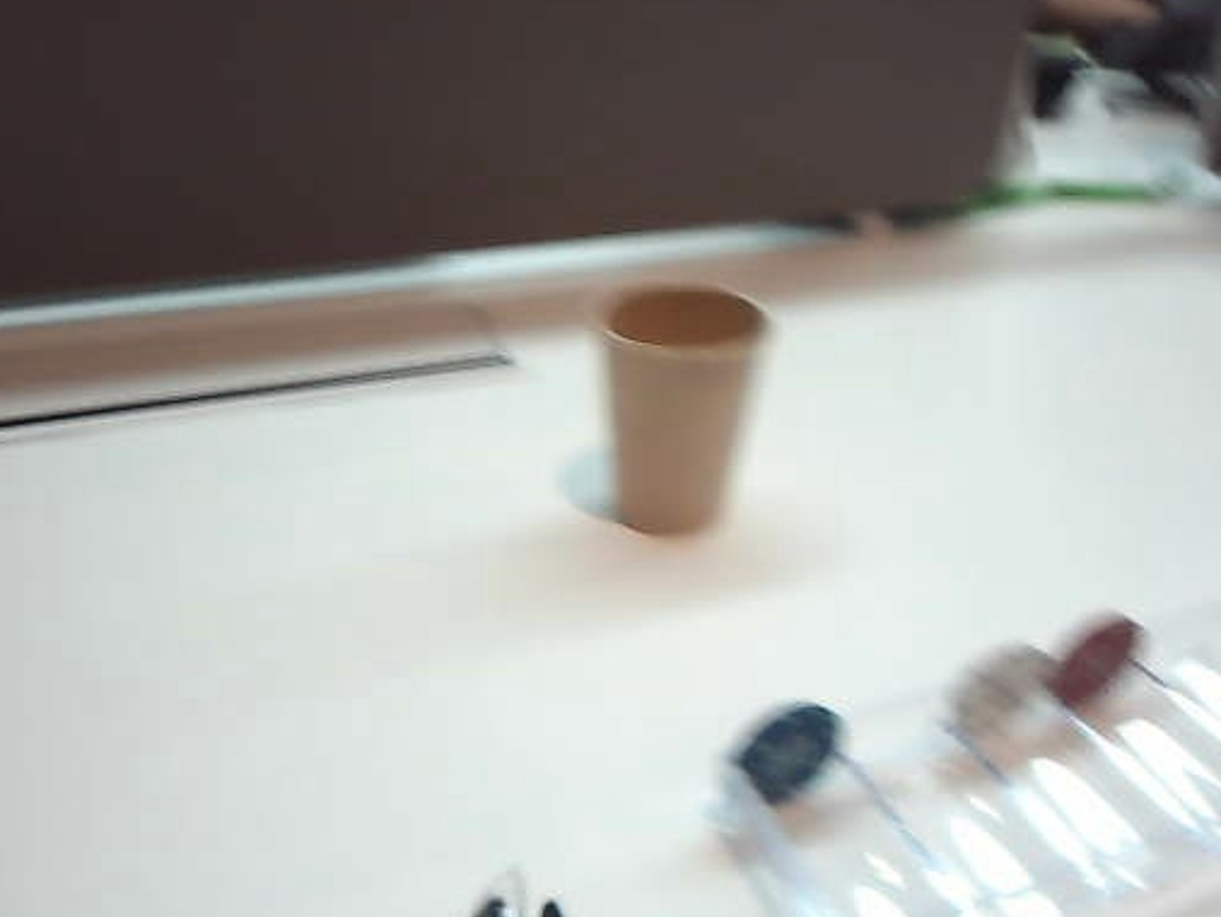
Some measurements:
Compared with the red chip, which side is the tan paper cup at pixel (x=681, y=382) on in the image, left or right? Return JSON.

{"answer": "left"}

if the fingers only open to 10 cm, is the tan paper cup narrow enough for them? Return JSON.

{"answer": true}

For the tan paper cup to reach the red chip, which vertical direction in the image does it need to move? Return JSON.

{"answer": "down"}

